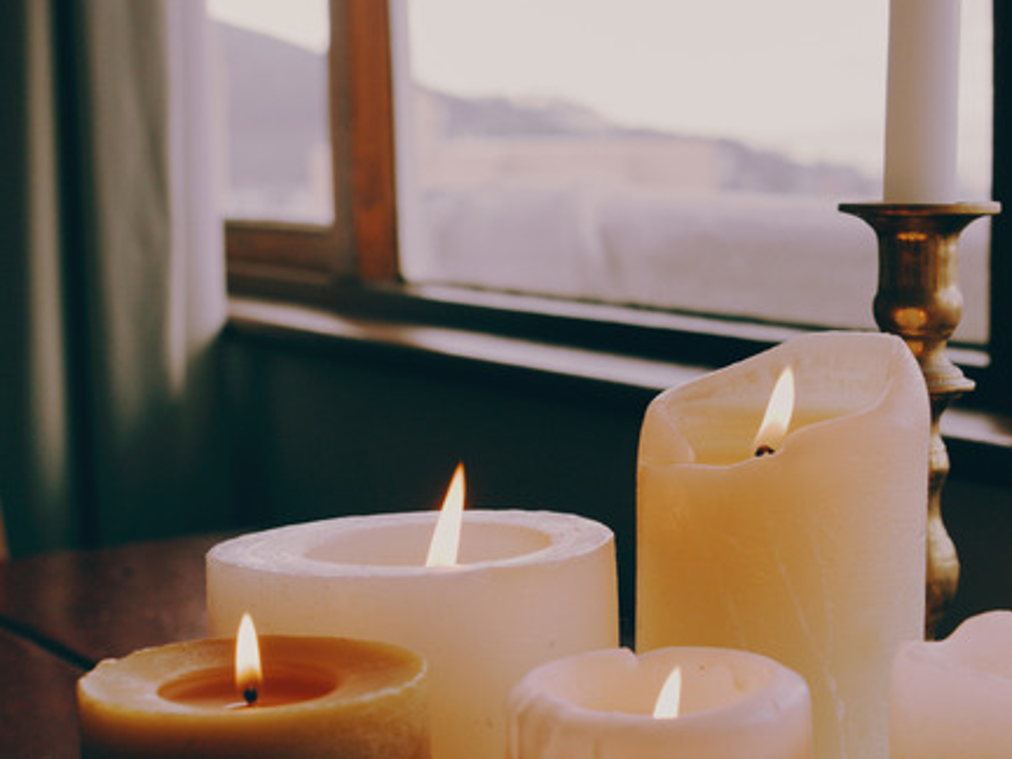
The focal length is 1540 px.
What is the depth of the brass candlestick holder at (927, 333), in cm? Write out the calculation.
Opposite edges: (927, 203), (927, 636)
Real size: about 15.0 cm
Size in the image = 636 - 203 = 433 px
Depth = focal length * real size / size in the image = 1540 * 15.0 / 433 = 53.3 cm
